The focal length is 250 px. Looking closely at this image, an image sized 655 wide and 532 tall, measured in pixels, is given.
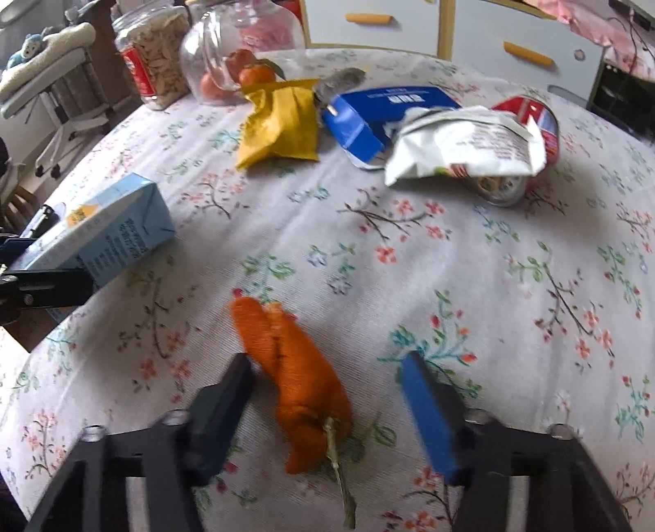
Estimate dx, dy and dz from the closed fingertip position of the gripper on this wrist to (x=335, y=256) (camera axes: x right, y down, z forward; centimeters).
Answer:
(0.5, -4.4, 0.7)

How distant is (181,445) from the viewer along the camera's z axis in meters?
0.058

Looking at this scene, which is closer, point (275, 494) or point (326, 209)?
point (275, 494)

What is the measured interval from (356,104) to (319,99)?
0.042m

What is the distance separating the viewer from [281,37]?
213mm

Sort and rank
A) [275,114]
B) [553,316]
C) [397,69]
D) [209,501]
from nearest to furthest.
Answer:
[209,501] < [553,316] < [275,114] < [397,69]

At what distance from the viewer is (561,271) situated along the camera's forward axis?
0.122 meters

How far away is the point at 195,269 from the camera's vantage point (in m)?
0.137

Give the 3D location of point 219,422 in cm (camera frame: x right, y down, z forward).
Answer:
(-2.9, 4.2, 6.7)

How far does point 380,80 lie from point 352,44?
0.542 m

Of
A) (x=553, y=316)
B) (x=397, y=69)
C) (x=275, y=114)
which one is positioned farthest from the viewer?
(x=397, y=69)

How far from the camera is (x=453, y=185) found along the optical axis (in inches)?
6.31

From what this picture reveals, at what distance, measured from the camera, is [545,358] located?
0.325 ft

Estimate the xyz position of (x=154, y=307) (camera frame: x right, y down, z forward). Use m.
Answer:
(-0.087, 0.018, 0.126)

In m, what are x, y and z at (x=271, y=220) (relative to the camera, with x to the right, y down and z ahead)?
(-0.029, -0.029, 0.151)

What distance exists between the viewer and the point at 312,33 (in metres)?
0.602

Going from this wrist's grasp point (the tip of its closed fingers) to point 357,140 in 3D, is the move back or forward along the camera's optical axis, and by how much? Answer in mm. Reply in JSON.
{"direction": "forward", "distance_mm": 36}

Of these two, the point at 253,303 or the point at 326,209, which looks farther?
the point at 326,209

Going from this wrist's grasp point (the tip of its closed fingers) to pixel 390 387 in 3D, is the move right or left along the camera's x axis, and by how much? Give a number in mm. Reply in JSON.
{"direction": "right", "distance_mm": 25}

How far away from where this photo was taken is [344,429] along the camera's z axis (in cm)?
9.0

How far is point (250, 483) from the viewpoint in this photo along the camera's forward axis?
3.25 inches

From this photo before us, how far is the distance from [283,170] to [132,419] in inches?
6.60

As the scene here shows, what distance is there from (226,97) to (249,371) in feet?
0.847

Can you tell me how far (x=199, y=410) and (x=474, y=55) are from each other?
0.805 meters

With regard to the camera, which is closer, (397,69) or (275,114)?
(275,114)

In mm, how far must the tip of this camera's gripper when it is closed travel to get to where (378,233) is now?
64

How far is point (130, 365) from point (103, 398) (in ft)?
0.086
